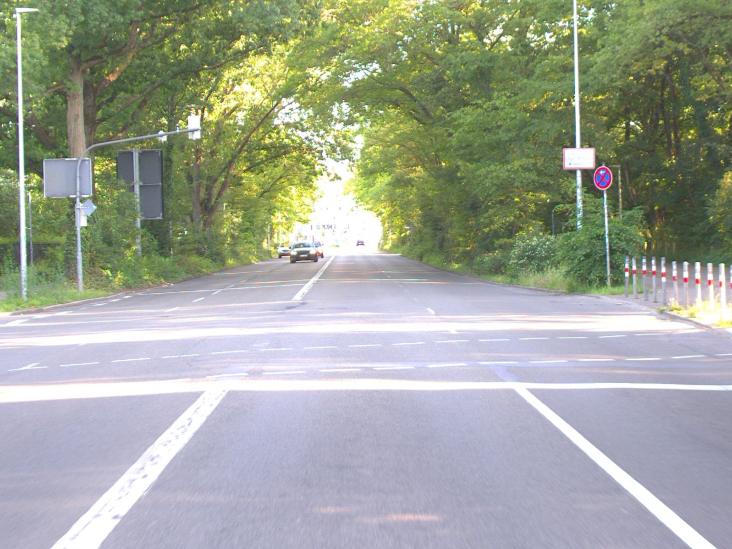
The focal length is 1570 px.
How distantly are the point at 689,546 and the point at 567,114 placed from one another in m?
50.4

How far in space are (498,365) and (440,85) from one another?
157ft

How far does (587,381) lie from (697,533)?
9094 mm

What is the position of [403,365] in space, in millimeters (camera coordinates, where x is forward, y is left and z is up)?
(19109, -459, -1092)

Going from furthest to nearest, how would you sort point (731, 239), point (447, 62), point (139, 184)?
point (447, 62) > point (139, 184) > point (731, 239)

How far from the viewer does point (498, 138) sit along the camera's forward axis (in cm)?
5634

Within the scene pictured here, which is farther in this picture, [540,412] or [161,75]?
[161,75]

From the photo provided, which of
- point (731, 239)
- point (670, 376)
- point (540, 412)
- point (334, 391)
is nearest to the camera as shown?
point (540, 412)

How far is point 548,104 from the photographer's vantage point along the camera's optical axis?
193 feet

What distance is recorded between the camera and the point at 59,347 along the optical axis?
83.7 feet

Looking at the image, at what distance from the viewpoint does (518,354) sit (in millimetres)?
20726

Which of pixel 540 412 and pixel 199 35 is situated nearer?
pixel 540 412

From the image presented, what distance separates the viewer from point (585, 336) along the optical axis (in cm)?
2437

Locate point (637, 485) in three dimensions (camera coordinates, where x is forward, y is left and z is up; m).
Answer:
(9.76, -1.69, -1.31)

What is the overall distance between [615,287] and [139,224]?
85.1 ft

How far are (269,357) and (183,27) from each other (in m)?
41.9

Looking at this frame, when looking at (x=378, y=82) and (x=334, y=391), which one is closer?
(x=334, y=391)

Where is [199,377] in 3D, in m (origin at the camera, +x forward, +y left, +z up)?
(18.06, 1.92, -1.18)

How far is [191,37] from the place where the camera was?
199ft

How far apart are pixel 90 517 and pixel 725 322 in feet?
62.7

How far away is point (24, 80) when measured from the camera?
4827 cm

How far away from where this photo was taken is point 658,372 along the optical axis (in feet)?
59.9

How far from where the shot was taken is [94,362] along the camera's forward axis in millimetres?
21505
